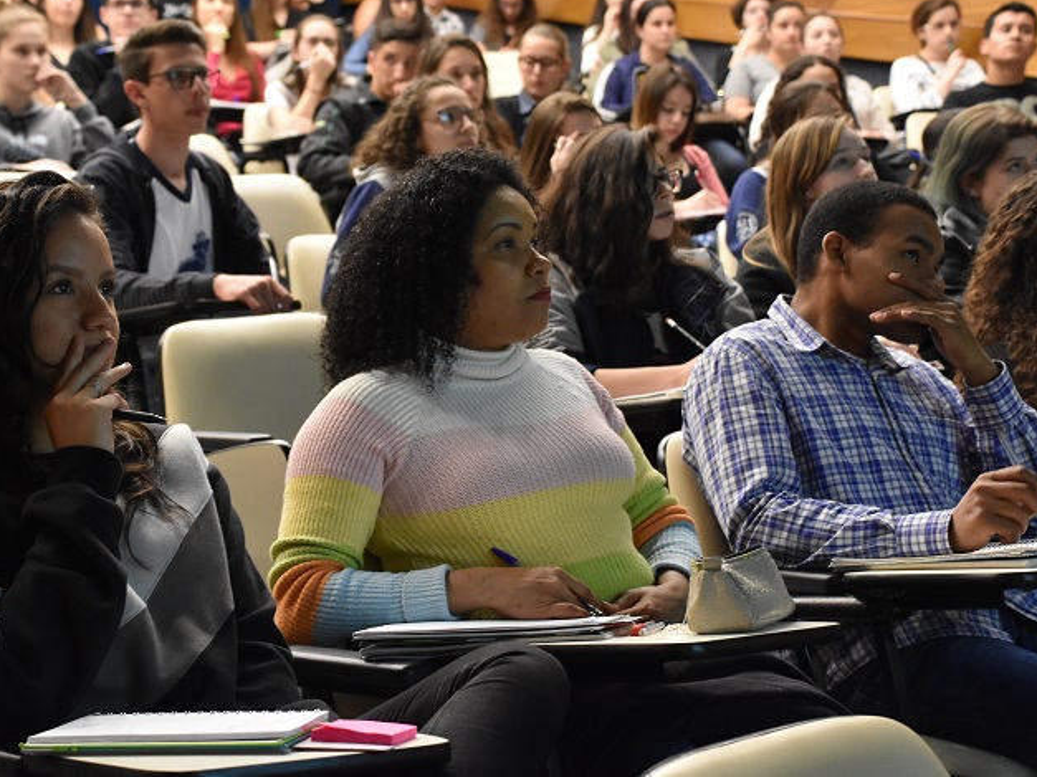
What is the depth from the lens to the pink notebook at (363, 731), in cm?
143.1
